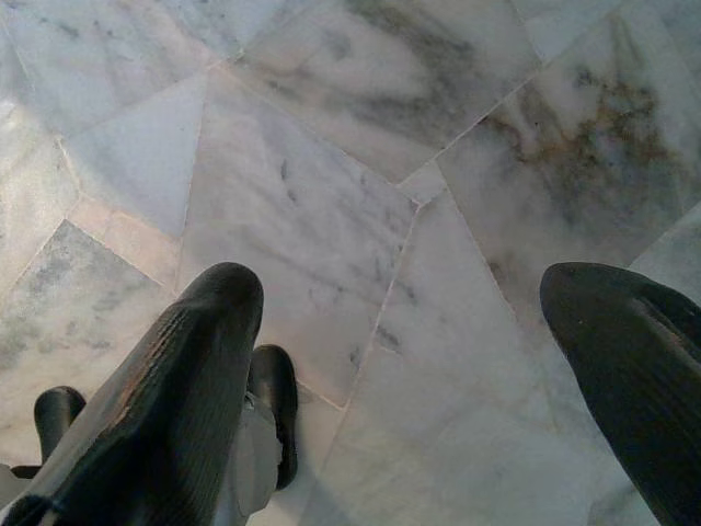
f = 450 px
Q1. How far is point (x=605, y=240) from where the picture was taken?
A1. Around 67.9 cm

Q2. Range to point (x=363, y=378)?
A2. Around 64.2 cm

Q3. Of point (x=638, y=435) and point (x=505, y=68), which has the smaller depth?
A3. Point (x=638, y=435)

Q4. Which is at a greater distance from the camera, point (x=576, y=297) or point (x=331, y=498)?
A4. Point (x=331, y=498)

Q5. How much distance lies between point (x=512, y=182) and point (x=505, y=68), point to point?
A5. Around 18.1 cm

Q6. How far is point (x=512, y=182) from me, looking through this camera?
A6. Around 67.6 cm

